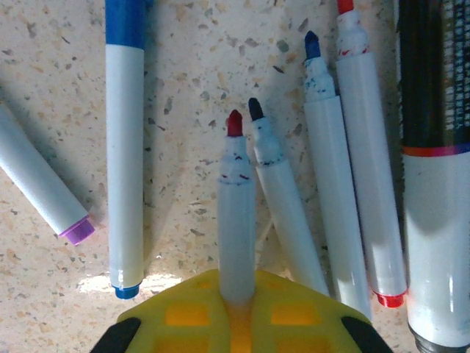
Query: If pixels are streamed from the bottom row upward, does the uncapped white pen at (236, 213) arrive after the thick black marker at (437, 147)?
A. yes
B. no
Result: B
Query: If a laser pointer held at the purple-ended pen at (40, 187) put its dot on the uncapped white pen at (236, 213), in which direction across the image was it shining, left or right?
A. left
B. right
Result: B
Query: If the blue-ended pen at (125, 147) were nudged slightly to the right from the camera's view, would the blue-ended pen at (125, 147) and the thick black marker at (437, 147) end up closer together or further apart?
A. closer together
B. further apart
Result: A
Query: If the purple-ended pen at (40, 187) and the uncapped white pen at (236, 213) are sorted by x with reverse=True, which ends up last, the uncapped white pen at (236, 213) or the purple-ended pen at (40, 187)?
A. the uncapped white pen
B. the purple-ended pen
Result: B
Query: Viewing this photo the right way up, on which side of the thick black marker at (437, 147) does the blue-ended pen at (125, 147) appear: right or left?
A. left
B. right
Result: A
